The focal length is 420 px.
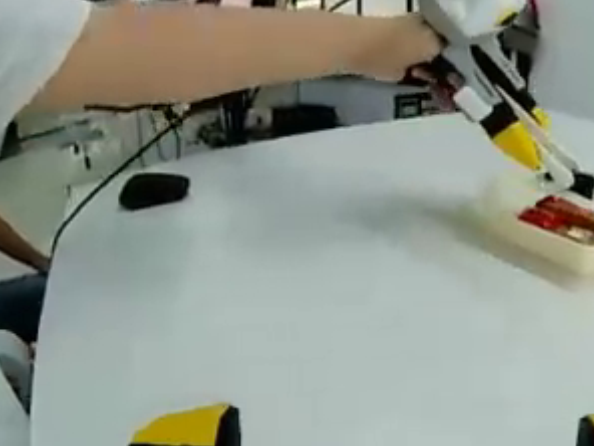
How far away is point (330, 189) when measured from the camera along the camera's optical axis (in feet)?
1.659

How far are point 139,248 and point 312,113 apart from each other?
2396 mm

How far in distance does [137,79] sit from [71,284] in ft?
0.619

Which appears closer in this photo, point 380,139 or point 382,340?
point 382,340

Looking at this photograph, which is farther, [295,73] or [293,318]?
[295,73]

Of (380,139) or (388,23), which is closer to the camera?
(388,23)

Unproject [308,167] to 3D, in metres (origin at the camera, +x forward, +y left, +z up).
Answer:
(0.610, -0.015, 0.079)

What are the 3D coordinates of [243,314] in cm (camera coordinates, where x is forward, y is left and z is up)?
(28.3, 3.8, -6.1)

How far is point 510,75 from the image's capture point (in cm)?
33.9

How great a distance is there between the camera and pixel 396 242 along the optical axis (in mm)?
358

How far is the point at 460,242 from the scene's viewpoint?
0.344m

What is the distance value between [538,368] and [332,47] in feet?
0.957

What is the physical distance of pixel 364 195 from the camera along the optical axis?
1.565 ft

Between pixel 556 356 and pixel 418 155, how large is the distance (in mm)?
462

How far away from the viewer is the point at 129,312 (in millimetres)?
299

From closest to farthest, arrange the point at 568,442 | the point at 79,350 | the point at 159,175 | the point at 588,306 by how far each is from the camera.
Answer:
the point at 568,442 → the point at 588,306 → the point at 79,350 → the point at 159,175

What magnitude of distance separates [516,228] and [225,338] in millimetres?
230

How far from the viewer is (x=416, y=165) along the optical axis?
567 millimetres

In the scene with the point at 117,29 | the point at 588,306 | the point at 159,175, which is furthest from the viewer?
the point at 159,175

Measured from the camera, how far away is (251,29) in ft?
1.057

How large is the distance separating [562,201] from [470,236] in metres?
0.101

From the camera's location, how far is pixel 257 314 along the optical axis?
0.283 meters

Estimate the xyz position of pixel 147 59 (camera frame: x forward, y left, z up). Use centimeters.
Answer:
(30.7, 12.5, 12.7)
